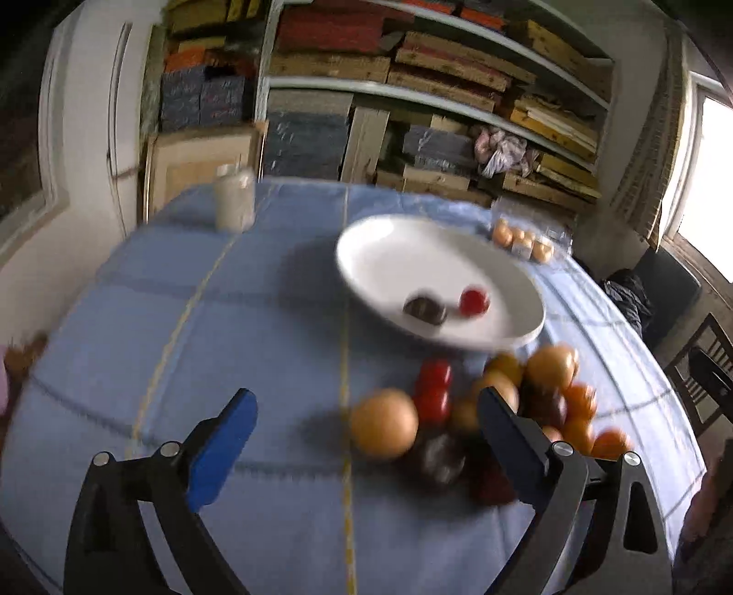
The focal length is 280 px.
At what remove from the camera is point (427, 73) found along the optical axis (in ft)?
3.059

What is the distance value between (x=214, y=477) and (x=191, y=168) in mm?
1405

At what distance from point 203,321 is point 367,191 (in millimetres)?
464

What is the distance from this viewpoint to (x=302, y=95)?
981 mm

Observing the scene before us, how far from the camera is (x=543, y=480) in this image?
0.190ft

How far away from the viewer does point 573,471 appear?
0.053 m

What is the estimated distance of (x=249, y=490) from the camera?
0.140 meters

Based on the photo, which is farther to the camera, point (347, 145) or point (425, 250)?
point (347, 145)

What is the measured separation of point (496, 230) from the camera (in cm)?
48.5

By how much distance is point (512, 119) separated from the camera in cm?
98.5

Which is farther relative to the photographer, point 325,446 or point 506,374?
point 506,374

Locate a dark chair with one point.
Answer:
(706, 380)

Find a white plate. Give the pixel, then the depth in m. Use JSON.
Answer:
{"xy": [390, 256], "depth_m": 0.362}

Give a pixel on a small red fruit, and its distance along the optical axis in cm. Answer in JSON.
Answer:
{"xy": [474, 301], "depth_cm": 28.2}

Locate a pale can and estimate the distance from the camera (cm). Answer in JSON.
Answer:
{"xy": [235, 202], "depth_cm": 34.1}

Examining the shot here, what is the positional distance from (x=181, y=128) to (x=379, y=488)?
1666 millimetres

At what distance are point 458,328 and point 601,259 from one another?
5.371 ft

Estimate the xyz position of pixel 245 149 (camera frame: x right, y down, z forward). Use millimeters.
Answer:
(-544, -721, 1015)

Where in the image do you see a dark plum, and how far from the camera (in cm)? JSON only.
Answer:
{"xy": [425, 310], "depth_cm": 25.3}

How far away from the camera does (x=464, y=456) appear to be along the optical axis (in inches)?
6.45

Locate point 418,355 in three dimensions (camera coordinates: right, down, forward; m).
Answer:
(0.045, 0.040, 0.251)

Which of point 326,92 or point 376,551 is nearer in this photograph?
point 376,551
